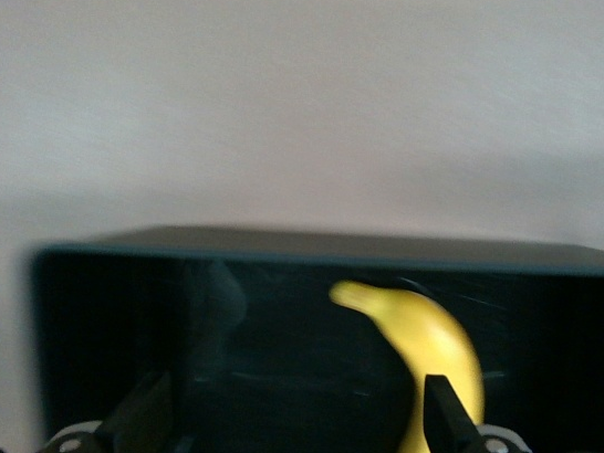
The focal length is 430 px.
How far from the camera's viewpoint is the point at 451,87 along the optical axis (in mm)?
262

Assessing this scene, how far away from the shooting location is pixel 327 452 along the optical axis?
0.306 metres

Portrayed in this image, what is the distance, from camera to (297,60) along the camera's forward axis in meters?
0.265

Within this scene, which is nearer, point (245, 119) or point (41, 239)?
point (245, 119)

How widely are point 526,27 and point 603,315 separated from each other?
0.613ft

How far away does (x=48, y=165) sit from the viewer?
286mm

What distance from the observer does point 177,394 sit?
30.6 cm

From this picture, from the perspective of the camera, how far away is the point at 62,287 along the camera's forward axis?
209mm

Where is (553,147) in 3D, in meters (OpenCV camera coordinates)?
(0.159, -0.050, 0.263)

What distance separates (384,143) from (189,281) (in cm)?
15.7

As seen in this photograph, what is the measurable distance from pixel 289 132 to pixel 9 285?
0.219 metres

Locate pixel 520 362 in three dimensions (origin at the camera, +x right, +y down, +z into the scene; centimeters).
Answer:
(15.1, 9.5, 28.6)

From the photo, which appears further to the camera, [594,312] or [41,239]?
[41,239]

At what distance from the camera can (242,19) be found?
0.865 feet

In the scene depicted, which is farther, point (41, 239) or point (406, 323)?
point (41, 239)

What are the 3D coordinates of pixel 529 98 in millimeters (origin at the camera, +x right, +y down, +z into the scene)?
(141, -79, 259)

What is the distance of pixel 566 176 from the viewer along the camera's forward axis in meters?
0.265

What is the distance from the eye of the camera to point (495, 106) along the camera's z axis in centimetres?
26.1

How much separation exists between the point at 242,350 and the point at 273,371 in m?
0.026

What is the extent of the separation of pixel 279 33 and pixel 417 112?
0.097 metres

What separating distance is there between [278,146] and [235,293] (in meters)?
0.102
